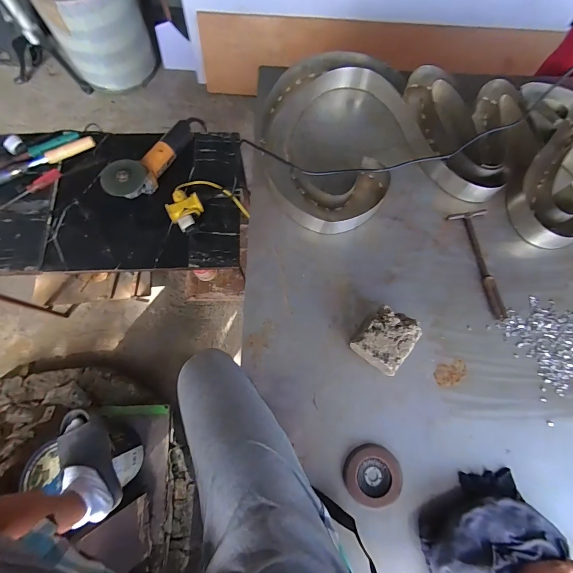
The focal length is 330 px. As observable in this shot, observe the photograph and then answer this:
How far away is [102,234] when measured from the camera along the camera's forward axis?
0.84 meters

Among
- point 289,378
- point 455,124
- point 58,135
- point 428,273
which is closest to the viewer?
point 289,378

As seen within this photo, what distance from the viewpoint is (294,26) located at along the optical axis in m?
1.48

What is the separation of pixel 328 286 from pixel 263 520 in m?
0.38

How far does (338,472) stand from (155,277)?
3.777ft

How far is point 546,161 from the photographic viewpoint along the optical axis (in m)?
0.76

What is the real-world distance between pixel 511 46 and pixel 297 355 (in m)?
1.73

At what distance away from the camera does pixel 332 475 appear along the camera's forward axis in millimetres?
532

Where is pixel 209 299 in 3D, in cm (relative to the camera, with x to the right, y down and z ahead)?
(-30.7, 5.3, 129.5)

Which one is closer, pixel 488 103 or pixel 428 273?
pixel 428 273

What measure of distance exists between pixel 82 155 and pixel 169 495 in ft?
3.57

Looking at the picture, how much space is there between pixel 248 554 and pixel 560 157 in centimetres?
97.8

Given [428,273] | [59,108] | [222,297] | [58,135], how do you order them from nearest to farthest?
[428,273]
[58,135]
[222,297]
[59,108]

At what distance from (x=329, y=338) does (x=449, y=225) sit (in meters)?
0.35

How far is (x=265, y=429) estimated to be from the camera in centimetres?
48.0

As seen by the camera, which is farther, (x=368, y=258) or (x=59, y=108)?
(x=59, y=108)

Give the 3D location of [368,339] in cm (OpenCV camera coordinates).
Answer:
(13.6, 8.8, 53.8)

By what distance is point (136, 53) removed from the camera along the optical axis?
1.57 meters

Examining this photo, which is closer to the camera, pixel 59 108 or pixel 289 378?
pixel 289 378

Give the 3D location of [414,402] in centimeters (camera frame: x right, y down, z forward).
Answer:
(22.3, 20.1, 56.5)

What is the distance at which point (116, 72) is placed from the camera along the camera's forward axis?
1.57m

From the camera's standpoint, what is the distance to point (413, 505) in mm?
523

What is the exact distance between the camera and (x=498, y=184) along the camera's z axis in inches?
26.31
